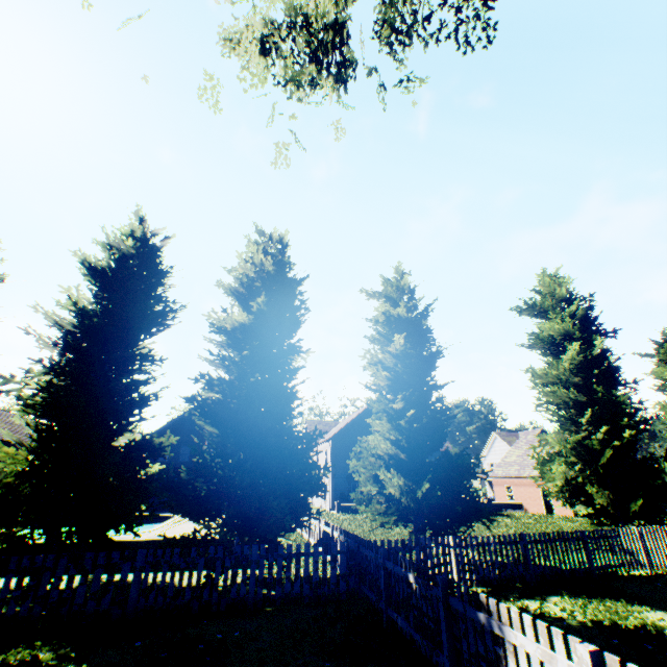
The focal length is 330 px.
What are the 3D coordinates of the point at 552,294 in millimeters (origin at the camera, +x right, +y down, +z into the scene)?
(12108, -2157, 18406)

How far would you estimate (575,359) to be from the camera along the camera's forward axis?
16281mm

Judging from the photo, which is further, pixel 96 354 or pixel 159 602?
pixel 96 354

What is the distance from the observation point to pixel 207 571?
7633mm

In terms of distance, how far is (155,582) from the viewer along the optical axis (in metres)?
7.32

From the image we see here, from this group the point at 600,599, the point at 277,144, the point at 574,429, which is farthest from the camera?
the point at 574,429

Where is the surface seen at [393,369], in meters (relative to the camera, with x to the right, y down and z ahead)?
(2.71, 1.63, 15.08)

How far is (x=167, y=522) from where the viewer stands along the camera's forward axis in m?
22.7

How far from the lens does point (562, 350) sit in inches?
701

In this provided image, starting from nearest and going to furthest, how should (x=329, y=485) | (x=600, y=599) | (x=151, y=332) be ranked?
(x=600, y=599)
(x=151, y=332)
(x=329, y=485)

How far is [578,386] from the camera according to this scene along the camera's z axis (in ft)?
52.3

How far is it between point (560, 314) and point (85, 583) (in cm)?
2063

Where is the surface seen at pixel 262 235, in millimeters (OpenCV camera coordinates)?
(-3020, -4167, 14109)

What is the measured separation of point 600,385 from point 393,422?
35.9 feet

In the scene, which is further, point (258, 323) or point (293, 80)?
point (258, 323)

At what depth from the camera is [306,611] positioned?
7.62m

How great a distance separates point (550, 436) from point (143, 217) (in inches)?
779

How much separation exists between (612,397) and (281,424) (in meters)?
14.4

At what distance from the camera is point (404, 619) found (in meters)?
6.12

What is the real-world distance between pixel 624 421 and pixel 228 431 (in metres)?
16.1

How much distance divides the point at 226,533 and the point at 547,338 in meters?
17.7

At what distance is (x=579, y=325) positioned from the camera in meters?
16.9

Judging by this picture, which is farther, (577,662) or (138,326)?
(138,326)
